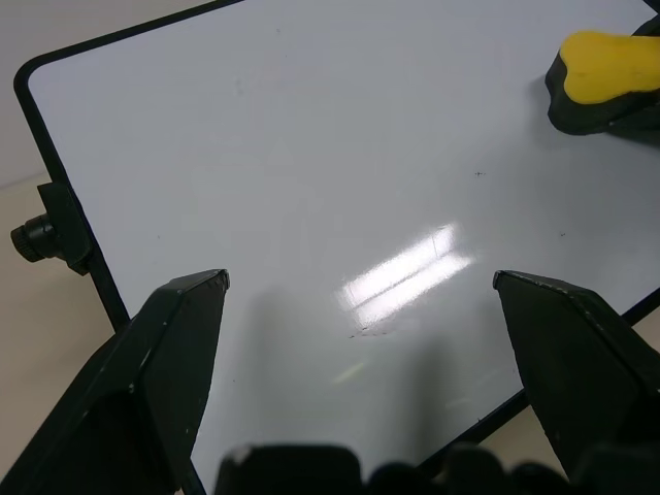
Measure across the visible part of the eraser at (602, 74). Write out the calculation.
Physical span ≈ 3.9 cm
Endpoints: (601, 32), (605, 132)
Apparent span = √((605 - 601)² + (132 - 32)²) = 100 px
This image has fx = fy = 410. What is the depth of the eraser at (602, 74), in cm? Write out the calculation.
Depth = focal length × physical span / apparent span = 410 × 3.9 / 100 = 16.0 cm
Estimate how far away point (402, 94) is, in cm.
16.9
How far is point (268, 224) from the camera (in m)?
0.143
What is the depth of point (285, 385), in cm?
12.3
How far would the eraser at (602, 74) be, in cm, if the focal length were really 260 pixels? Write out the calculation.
Depth = focal length × physical span / apparent span = 260 × 3.9 / 100 = 10.1 cm
